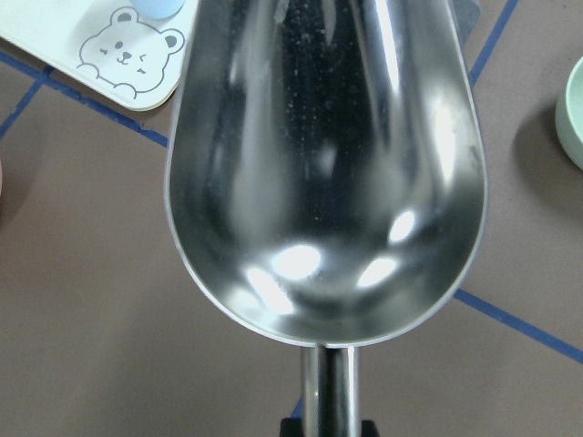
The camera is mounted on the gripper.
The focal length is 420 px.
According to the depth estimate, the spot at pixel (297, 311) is 0.09 m from the camera.
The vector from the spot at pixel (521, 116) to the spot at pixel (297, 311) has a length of 0.42 m.
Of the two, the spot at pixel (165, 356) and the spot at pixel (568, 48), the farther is the spot at pixel (568, 48).
